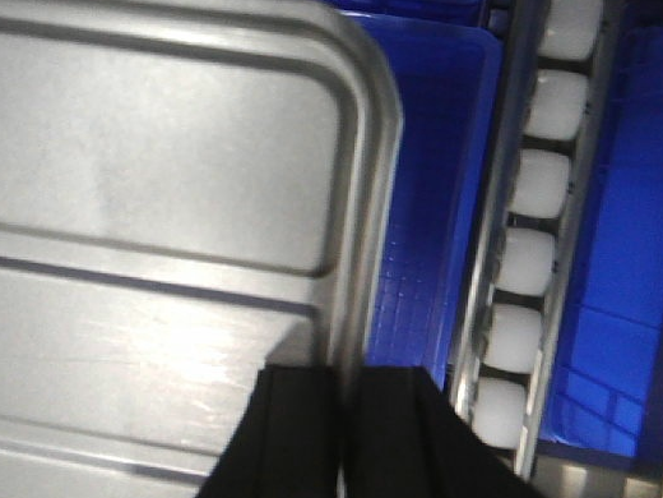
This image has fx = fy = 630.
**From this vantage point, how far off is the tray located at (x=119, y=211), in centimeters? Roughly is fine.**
12cm from the camera.

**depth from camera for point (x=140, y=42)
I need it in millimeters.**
That's 114mm.

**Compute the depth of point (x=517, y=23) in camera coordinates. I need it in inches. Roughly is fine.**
The depth is 12in.

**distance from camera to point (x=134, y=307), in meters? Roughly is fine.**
0.13m.

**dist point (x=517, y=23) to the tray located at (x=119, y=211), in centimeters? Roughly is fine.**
roughly 24cm

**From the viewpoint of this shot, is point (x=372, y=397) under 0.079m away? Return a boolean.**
False

